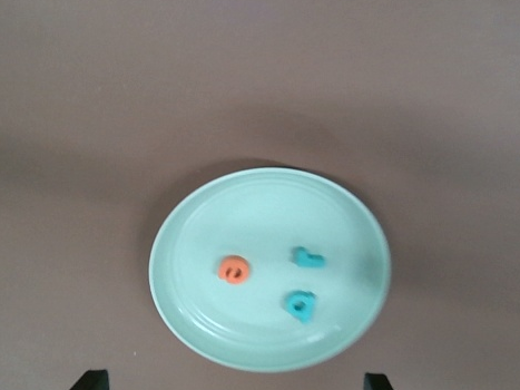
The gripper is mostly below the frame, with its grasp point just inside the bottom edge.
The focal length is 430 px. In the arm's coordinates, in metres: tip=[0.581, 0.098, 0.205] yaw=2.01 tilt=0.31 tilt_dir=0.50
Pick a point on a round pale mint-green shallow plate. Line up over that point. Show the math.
Round pale mint-green shallow plate: pixel (257, 213)
Where the gripper would land: (247, 196)
Gap right in the image: about 0.007 m
Gap up in the image: about -0.015 m
Image right, in the arm's axes = (cos(yaw), sin(yaw)) = (cos(2.01), sin(2.01)) = (-0.425, 0.905)
Image up, in the arm's axes = (-sin(yaw), cos(yaw)) = (-0.905, -0.425)
Move = gap right * image right + gap up * image up = 0.007 * (-0.425, 0.905) + (-0.015) * (-0.905, -0.425) = (0.011, 0.013) m
New position = tip + move = (0.581, 0.098) + (0.011, 0.013) = (0.592, 0.111) m
Length of the move = sqrt(0.011^2 + 0.013^2) = 0.017 m
Lined up to begin with (within 0.02 m)? 0.017 < 0.02, so yes
